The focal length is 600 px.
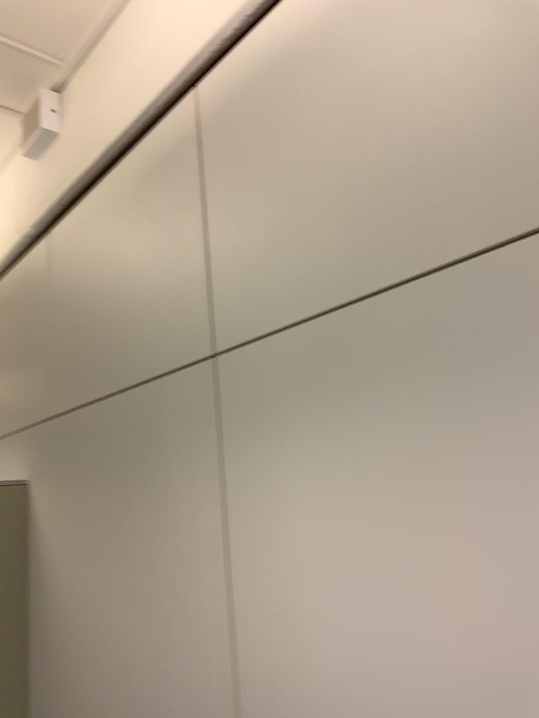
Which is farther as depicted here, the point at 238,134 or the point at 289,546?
the point at 238,134

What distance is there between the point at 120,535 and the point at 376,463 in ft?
3.72

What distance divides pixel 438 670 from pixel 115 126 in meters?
2.03

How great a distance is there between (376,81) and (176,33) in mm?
961

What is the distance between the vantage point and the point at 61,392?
2.47 metres

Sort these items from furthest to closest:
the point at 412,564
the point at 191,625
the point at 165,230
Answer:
the point at 165,230, the point at 191,625, the point at 412,564

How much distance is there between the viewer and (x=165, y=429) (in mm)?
1819

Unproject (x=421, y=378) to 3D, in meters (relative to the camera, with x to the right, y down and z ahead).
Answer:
(0.28, 0.05, 1.11)

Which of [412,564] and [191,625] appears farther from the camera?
[191,625]

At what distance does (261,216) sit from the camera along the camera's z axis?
5.10 feet

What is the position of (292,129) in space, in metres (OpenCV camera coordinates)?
(0.06, -0.55, 1.49)

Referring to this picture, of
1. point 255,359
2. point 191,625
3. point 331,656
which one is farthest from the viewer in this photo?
point 191,625

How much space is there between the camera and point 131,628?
6.11ft

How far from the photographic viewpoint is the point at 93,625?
2.07 metres

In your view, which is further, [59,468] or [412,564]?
[59,468]

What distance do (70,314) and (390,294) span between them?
1.66 m

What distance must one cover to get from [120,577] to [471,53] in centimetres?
176

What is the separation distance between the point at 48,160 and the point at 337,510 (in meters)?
2.36

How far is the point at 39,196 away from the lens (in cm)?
293

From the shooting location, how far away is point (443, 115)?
1.14 meters

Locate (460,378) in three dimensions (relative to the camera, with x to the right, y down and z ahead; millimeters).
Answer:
(338, 48, 1054)

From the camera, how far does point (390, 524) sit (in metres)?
1.14

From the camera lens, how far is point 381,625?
44.7 inches
